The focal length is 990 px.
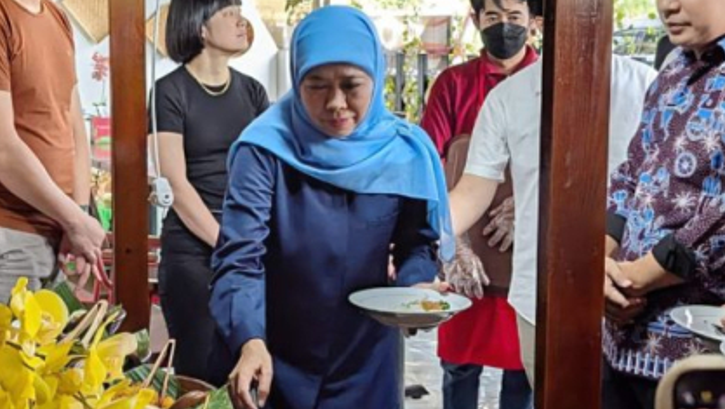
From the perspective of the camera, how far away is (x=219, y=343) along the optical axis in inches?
73.9

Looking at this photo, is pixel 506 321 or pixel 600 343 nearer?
pixel 600 343

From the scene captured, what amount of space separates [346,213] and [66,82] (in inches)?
26.4

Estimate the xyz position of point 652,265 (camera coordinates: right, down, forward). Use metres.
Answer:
(0.47, 0.10, 1.59)

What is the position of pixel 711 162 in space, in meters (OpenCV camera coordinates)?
(0.55, -0.07, 1.54)

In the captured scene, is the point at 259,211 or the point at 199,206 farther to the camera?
the point at 199,206

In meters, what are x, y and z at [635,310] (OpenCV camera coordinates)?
(0.46, 0.18, 1.64)

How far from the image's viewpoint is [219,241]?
186 cm

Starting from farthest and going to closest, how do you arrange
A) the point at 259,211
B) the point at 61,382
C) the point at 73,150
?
the point at 73,150 > the point at 259,211 > the point at 61,382

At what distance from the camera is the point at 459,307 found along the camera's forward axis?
1.89 m

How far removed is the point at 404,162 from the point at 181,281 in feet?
2.39

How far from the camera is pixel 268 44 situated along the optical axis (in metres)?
2.69

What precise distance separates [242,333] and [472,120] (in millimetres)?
898

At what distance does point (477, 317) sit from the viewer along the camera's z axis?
2496mm

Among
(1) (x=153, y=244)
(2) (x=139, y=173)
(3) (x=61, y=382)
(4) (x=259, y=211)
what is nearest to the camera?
(3) (x=61, y=382)

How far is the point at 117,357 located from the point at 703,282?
108 cm

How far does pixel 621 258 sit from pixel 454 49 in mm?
1499

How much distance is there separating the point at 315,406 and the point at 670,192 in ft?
2.45

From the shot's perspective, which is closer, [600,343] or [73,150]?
[600,343]

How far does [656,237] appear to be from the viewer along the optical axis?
5.31 feet

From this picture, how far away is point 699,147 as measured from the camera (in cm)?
156

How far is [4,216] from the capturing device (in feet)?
6.27

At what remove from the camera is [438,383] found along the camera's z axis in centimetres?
353
